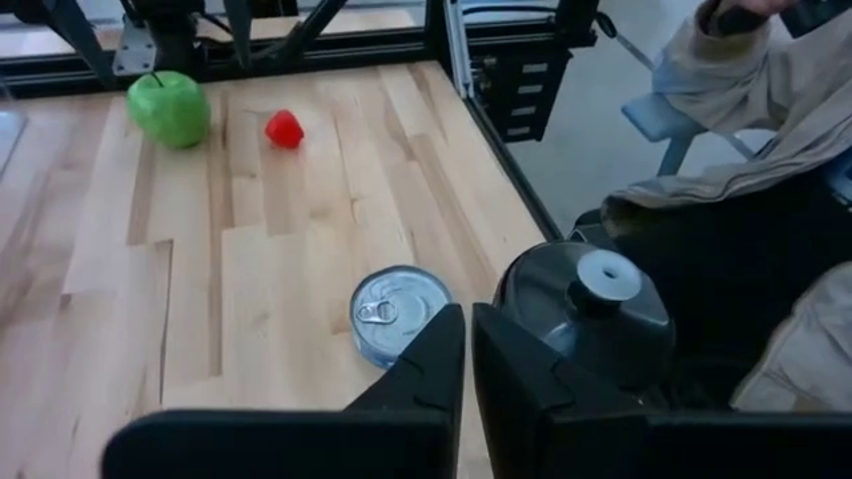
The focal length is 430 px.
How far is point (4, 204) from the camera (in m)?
0.428
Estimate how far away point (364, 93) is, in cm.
59.3
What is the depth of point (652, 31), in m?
2.690
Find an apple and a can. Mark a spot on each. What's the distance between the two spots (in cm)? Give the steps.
Apple: pixel (169, 108), depth ≈ 45.5 cm
Can: pixel (397, 313), depth ≈ 35.1 cm
Difference in the image plane ≈ 32.1 cm
Depth difference = 45.5 - 35.1 = 10.4 cm
Total distance = sqrt(difference in the image plane^2 + depth difference^2) = sqrt(32.1^2 + 10.4^2) = 33.7 cm
